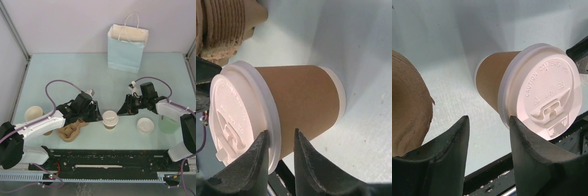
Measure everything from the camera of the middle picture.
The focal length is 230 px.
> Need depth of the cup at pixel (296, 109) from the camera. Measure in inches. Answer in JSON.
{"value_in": 6.5}
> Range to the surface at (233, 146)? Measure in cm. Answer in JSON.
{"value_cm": 17.6}
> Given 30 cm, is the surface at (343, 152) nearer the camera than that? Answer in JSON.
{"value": true}
